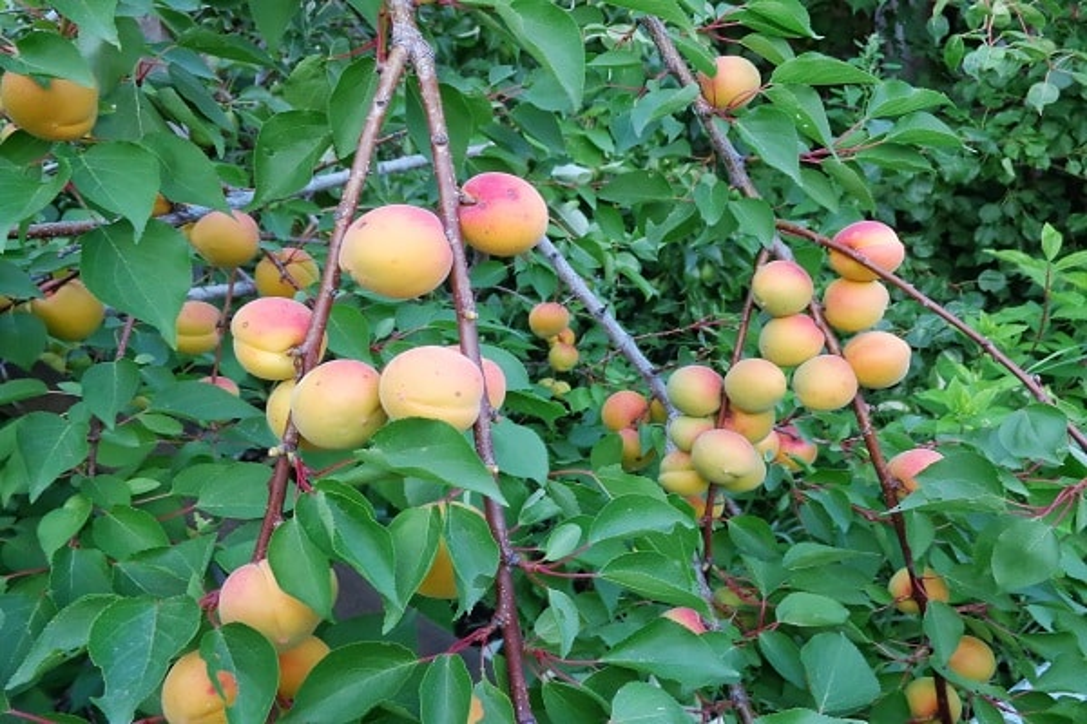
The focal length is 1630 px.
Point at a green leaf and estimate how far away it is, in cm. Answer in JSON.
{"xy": [430, 455], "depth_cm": 63.4}
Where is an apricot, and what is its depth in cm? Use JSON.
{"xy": [397, 252], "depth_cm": 70.5}
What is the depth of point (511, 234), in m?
0.770
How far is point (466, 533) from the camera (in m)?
0.673
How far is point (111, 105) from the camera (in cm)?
93.3
